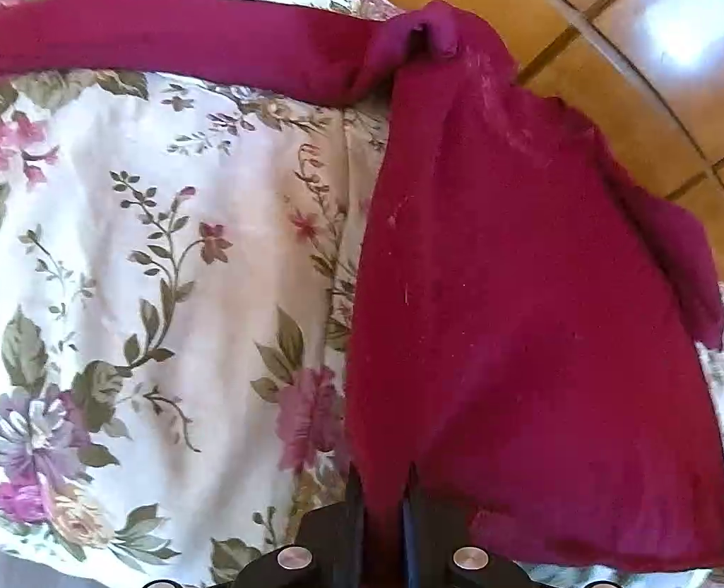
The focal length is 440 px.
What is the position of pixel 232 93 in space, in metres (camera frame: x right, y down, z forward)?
(-0.070, -0.110, 0.211)

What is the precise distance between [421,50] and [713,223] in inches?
31.44

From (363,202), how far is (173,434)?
138 millimetres

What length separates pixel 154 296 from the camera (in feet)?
0.438

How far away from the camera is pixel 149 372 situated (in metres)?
0.124

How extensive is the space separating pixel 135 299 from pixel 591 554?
0.219 meters

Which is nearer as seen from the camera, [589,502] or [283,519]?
[283,519]

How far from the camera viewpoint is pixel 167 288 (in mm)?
137

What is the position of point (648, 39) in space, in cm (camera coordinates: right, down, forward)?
(40.8, -40.4, 46.5)

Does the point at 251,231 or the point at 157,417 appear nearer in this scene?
the point at 157,417

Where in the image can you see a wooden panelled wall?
(704, 38)

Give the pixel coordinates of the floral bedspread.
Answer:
[104, 264]

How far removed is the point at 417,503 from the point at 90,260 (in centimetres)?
12.4

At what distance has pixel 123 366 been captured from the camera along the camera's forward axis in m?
0.121

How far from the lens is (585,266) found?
276 millimetres

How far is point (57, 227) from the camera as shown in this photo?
12.3 centimetres

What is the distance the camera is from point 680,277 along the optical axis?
0.377 m

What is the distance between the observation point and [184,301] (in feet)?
0.454

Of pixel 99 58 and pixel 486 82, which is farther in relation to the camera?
pixel 486 82
